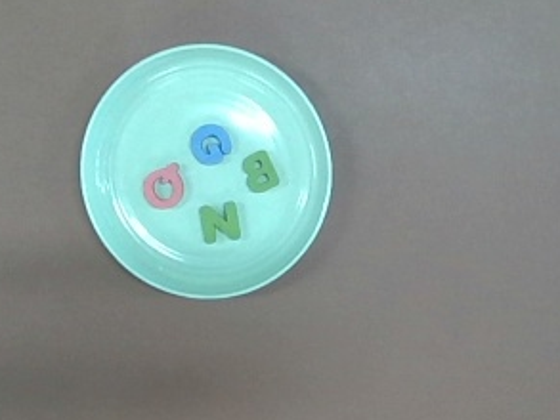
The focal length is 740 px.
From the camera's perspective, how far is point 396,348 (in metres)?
0.624

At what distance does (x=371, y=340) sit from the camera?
0.623 metres

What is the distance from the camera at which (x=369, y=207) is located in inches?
24.20

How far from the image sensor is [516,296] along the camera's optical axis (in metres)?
0.619

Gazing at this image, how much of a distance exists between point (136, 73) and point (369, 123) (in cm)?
18.7

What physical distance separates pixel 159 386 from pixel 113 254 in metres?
0.125

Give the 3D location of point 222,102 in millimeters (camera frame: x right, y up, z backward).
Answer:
(-46, 84, -606)

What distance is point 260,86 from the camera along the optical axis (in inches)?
23.71

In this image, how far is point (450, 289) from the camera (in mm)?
619

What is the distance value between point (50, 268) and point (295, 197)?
21.4 cm

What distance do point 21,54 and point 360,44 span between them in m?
0.269

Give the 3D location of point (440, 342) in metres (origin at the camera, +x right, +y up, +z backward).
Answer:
(0.137, -0.114, -0.623)

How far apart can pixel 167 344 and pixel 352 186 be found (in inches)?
8.11

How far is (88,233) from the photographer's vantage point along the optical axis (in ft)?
2.032

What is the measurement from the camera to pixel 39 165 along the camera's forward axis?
2.019ft

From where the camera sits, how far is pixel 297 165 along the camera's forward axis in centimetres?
60.6

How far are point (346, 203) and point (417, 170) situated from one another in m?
0.063

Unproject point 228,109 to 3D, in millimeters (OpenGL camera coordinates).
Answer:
(-41, 78, -606)
